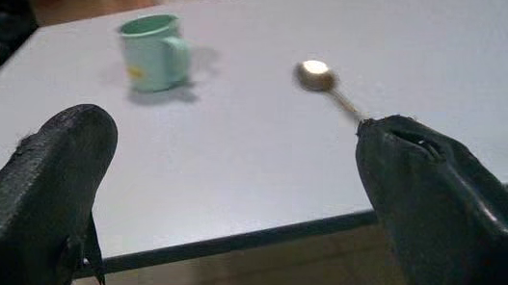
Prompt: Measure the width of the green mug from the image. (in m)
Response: 0.072 m

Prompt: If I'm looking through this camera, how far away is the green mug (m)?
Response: 0.430 m from the camera.

